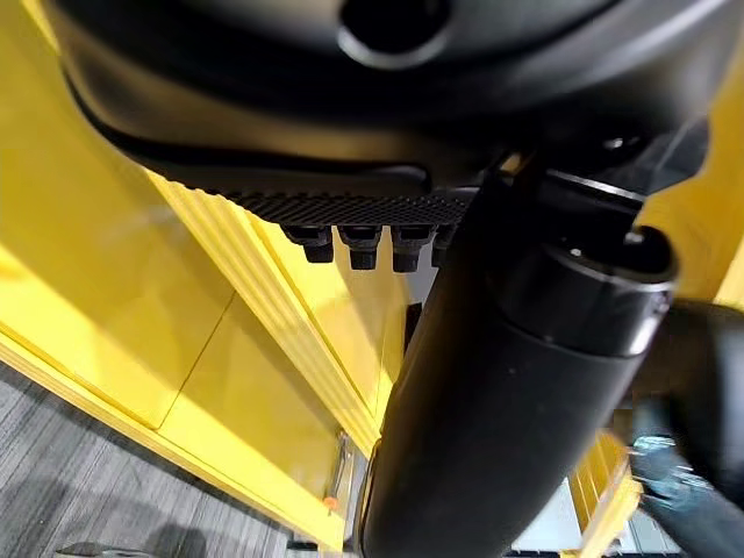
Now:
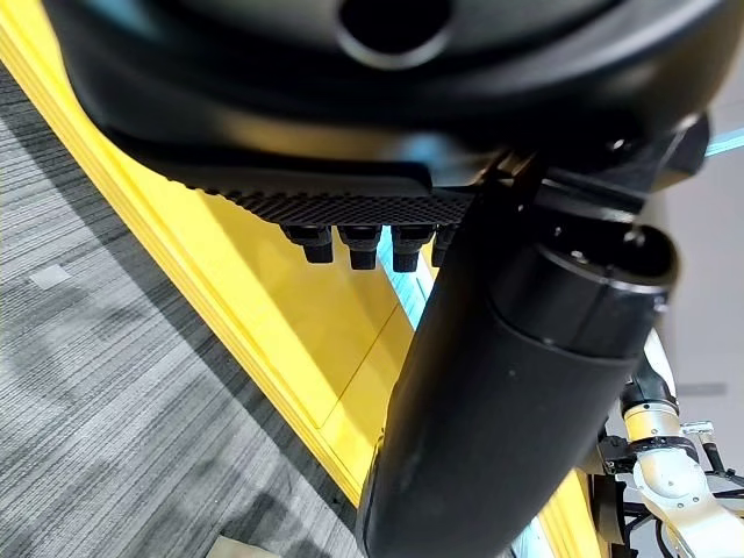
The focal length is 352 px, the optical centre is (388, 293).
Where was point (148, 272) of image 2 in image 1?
out of view
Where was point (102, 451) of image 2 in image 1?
out of view
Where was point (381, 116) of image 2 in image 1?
on the gripper
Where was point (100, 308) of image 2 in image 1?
out of view
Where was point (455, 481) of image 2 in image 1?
on the gripper
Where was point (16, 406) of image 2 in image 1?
out of view
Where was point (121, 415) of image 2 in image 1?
out of view
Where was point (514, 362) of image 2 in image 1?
on the gripper
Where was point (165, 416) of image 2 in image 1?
out of view
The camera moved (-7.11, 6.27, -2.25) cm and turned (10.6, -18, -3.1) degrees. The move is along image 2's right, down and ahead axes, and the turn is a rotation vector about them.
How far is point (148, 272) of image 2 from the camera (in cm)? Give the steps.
Match in image 1: out of view, so can't triangulate
Depth by eye ~ 60.0 cm
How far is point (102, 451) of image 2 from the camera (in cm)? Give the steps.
Match in image 1: out of view, so can't triangulate
Depth by eye ~ 50.6 cm
